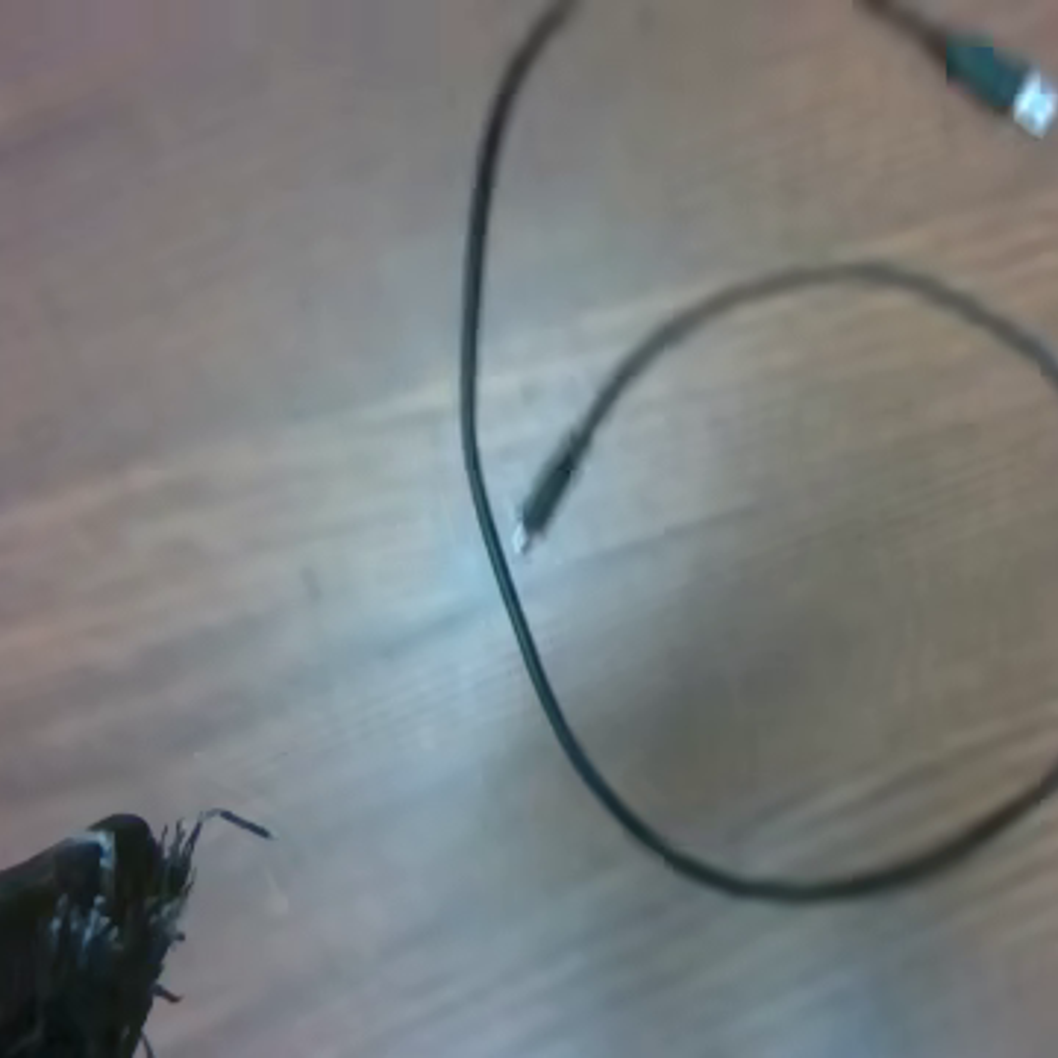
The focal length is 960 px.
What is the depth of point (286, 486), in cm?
30.0
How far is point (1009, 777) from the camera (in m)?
0.306
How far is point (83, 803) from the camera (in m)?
0.290
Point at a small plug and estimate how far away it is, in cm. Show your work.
Location: (562, 465)
Endpoints: (515, 550), (580, 432)
Apparent size = sqrt((580 - 515)^2 + (550 - 432)^2) = 135 px
Physical size ≈ 4.3 cm
Depth = focal length * physical size / apparent size = 960 * 4.3 / 135 = 30.6 cm
